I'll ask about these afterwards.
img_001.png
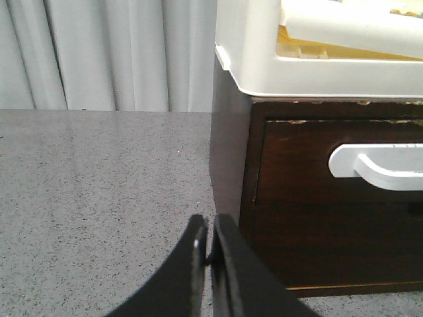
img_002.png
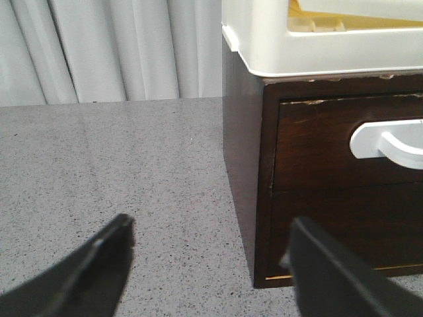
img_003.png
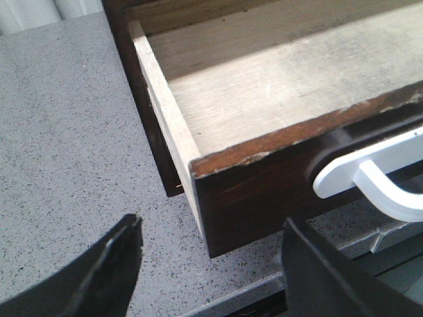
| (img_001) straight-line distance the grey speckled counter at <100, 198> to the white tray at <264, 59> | 33 centimeters |
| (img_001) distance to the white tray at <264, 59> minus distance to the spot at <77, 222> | -19 centimeters |
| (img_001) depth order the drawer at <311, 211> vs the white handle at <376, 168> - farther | the drawer |
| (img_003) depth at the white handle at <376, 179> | 14 centimeters |
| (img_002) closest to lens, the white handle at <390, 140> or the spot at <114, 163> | the white handle at <390, 140> |
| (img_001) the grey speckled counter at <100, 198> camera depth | 46 centimeters |
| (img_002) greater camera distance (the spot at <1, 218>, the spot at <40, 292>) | the spot at <1, 218> |
